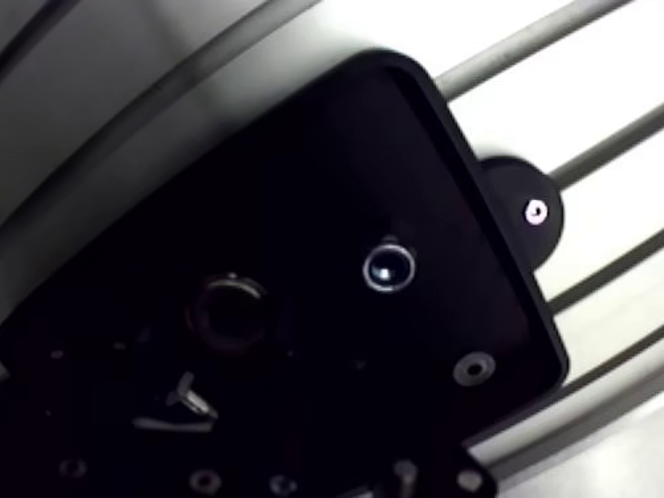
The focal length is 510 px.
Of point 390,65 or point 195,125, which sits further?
point 195,125

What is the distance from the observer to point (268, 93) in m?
0.157

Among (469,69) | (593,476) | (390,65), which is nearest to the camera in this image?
(390,65)

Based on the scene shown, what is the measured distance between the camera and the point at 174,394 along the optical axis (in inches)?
7.46

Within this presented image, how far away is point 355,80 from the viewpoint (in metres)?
0.152

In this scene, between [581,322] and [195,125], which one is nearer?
[195,125]

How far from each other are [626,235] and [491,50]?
9.2cm

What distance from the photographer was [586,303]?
0.194 metres

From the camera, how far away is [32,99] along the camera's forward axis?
153 millimetres

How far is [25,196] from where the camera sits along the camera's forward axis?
0.168m

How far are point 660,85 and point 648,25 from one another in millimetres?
23

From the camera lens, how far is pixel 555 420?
22.4cm

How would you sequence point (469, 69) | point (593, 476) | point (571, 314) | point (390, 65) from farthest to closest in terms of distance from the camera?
1. point (593, 476)
2. point (571, 314)
3. point (469, 69)
4. point (390, 65)

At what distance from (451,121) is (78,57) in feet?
0.405

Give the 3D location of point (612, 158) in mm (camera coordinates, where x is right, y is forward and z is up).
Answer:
(106, 168, 35)

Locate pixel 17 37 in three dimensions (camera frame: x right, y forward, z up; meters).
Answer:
(-0.111, 0.145, 0.077)

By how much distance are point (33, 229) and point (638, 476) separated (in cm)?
33.0

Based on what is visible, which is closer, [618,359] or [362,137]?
[362,137]

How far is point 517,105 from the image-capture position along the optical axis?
160mm

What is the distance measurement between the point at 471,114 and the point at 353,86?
4.1cm

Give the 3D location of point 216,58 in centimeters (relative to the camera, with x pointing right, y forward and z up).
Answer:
(-3.7, 15.5, 6.2)

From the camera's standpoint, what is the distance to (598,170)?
17.0 centimetres

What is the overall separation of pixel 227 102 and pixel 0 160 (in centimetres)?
9.3
